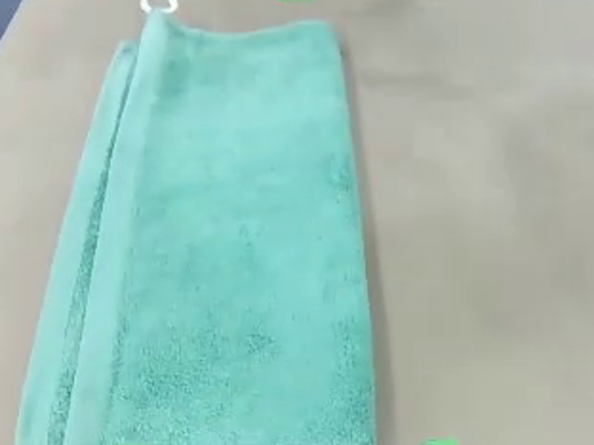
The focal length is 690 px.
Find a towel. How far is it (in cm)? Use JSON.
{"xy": [204, 328], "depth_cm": 36.9}
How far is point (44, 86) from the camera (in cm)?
50.1
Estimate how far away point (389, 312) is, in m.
0.376
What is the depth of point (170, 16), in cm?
53.6
